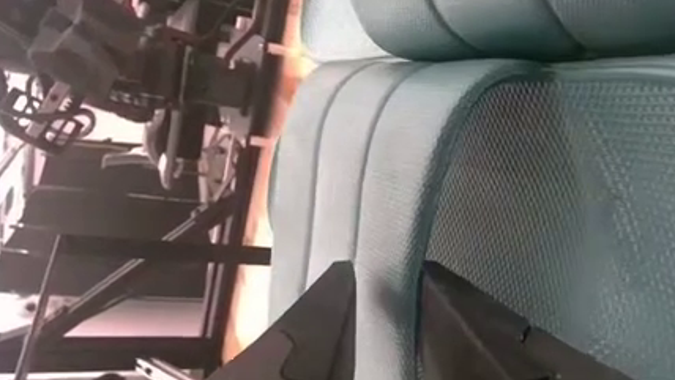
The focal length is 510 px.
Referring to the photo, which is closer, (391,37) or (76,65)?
(391,37)

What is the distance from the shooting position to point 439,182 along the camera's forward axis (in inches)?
3.99

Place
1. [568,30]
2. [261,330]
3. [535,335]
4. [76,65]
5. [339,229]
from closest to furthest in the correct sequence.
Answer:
[535,335] < [568,30] < [339,229] < [76,65] < [261,330]

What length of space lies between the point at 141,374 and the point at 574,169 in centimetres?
69.1

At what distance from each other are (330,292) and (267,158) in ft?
1.65

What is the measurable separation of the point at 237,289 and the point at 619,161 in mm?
609

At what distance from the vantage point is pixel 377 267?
112mm

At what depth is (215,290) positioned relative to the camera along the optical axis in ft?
2.32

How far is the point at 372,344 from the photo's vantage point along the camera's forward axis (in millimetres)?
113

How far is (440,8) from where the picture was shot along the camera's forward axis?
11.6cm

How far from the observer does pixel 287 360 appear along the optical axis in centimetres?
6.4

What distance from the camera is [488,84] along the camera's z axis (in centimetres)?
10.3

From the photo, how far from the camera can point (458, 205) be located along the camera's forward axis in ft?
0.36

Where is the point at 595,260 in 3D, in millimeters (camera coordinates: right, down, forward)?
(48, 13, 95)

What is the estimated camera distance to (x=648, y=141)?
0.09 metres

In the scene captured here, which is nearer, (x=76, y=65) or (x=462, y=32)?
(x=462, y=32)

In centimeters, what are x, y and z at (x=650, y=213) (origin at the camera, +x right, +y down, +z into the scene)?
(5.4, 0.4, 8.7)

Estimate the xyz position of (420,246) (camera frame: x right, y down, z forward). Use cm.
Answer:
(1.6, 1.1, 10.2)

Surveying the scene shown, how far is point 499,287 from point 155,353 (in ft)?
2.17

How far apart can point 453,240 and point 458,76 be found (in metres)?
0.04

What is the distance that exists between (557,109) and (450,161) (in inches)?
0.93

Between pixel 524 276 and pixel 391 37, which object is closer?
pixel 524 276

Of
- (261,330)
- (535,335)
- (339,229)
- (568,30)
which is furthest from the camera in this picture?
(261,330)
